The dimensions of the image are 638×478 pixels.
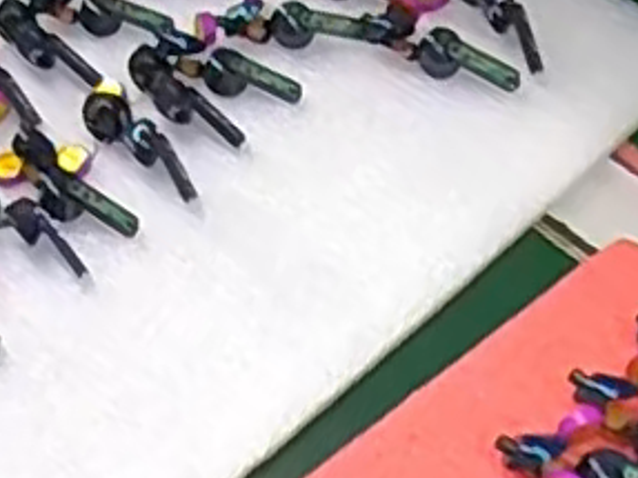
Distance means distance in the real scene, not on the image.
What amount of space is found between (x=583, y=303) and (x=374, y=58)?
122mm

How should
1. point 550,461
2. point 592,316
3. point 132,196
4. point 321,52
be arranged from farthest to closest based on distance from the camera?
1. point 321,52
2. point 132,196
3. point 592,316
4. point 550,461

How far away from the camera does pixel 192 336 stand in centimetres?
36.4

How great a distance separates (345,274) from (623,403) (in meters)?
0.089

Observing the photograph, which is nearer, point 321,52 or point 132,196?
point 132,196

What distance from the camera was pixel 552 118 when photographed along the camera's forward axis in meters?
0.414

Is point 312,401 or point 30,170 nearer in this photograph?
point 312,401

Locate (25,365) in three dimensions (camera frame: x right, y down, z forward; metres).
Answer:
(-0.087, 0.038, 0.362)

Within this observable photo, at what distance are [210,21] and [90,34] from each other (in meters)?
0.045

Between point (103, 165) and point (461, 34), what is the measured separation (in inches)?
5.05

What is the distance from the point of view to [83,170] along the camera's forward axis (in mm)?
402

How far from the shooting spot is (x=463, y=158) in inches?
15.89

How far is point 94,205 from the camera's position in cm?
38.8

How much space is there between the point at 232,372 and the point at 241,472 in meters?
0.030

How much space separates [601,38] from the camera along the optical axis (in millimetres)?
432

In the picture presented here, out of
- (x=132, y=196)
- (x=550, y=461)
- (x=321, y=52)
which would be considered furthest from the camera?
(x=321, y=52)

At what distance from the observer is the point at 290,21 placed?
17.08 inches

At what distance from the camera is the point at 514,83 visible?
421 mm

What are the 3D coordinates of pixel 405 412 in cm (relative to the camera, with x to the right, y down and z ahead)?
(2.4, 4.8, 34.8)

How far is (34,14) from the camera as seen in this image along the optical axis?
0.446 m

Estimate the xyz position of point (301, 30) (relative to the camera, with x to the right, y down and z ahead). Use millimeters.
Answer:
(-6, -73, 434)

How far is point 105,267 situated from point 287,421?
0.078 meters
